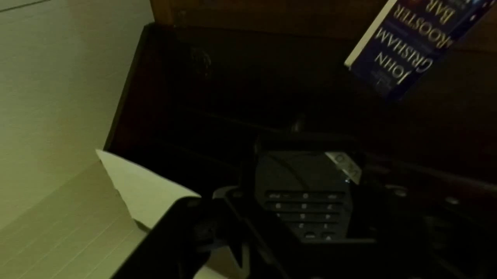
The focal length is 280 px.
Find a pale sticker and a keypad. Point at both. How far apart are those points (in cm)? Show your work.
Pale sticker: pixel (344, 166), depth ≈ 15.8 cm
Keypad: pixel (304, 216), depth ≈ 15.9 cm
Difference in the image plane ≈ 3.6 cm
Depth difference = 15.9 - 15.8 = 0.1 cm
Distance = √(difference in the image plane² + depth difference²) = √(3.6² + 0.1²) = 3.6 cm
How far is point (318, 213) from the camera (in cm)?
15.8
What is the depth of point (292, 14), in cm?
48.4
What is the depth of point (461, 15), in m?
0.339
